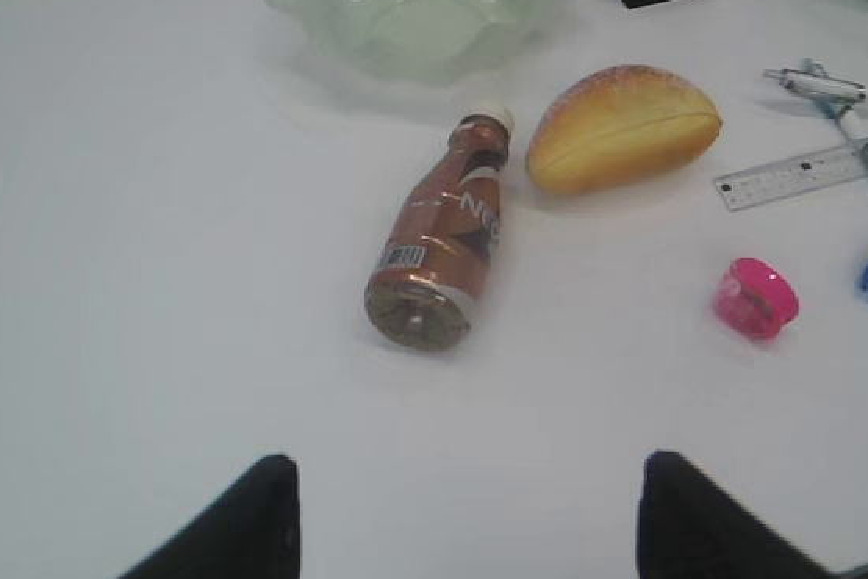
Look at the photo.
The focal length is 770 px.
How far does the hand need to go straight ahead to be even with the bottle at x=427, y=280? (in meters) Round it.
About 0.25 meters, forward only.
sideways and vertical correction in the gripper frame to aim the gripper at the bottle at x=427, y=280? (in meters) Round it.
In the tool frame, pointing the fingers straight at the bottle at x=427, y=280 calls for a shift of 0.02 meters to the left and 0.05 meters down.
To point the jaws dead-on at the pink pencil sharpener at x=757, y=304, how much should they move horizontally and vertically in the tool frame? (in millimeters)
The sideways and vertical offset from the gripper's axis to the pink pencil sharpener at x=757, y=304 is 149 millimeters to the right and 67 millimeters down.
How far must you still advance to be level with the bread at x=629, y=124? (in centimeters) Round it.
35 centimeters ahead.
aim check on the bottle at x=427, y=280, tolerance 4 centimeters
no
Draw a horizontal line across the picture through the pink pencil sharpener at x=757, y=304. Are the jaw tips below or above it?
The jaw tips appear below the pink pencil sharpener at x=757, y=304 in the picture.
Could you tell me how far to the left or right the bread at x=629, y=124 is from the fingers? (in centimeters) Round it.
Around 9 centimeters to the right.
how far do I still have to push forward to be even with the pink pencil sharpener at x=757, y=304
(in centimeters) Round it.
Looks like 27 centimeters.
